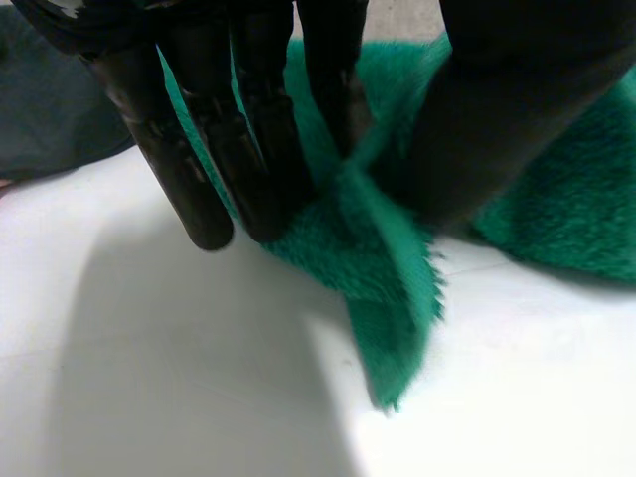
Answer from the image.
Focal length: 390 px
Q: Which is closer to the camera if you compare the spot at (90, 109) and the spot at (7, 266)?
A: spot at (7, 266)
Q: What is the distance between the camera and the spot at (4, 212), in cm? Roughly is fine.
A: 17
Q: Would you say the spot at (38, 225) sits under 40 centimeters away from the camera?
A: Yes.
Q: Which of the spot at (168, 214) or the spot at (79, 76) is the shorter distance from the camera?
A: spot at (168, 214)
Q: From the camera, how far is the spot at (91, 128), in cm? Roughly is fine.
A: 22
